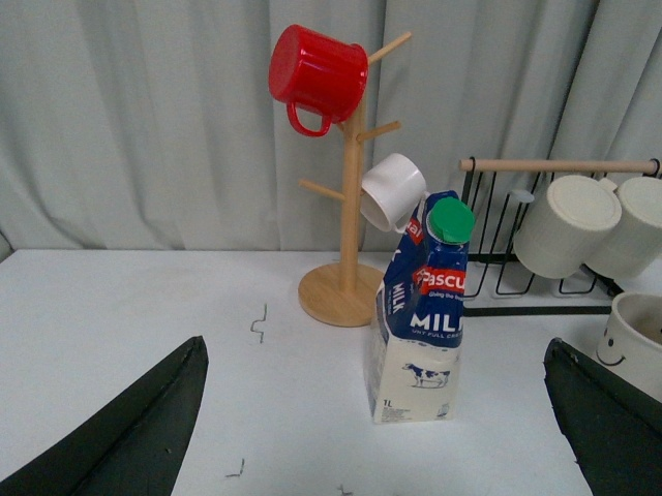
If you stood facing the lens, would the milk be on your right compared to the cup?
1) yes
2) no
1
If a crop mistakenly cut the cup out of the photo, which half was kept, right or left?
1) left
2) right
1
